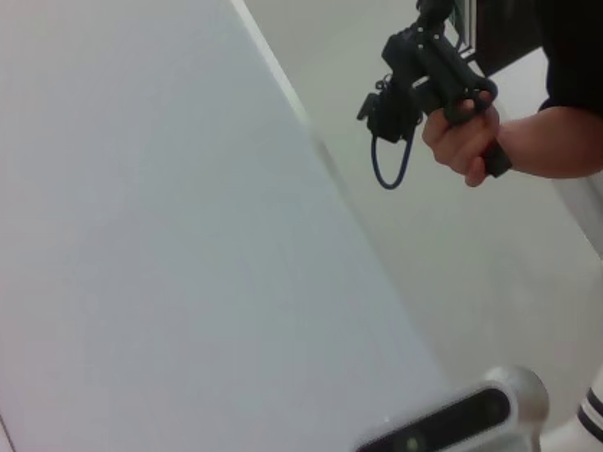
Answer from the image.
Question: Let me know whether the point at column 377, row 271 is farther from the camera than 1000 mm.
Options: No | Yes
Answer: No

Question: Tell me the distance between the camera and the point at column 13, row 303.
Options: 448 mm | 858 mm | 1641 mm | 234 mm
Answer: 858 mm

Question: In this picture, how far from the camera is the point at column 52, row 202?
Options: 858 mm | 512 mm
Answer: 858 mm

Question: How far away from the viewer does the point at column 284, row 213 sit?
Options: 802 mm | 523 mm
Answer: 802 mm

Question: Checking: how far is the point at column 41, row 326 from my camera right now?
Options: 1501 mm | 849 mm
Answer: 849 mm

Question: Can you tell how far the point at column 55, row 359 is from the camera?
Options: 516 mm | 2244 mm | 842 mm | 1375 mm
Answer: 842 mm

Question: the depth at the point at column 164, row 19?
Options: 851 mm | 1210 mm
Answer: 851 mm

